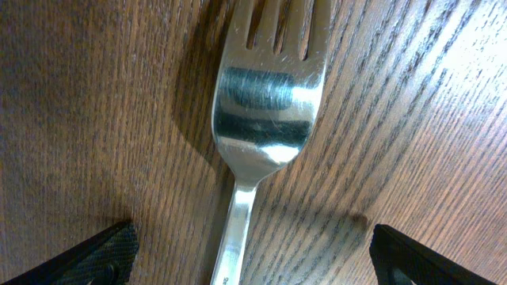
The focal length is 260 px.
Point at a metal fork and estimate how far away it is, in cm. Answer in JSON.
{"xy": [270, 83], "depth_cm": 6.5}
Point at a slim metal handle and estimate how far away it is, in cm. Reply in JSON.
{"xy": [231, 252], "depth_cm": 9.5}
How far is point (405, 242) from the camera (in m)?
0.075
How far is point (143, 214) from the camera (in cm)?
9.4
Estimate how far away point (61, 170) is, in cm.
8.7
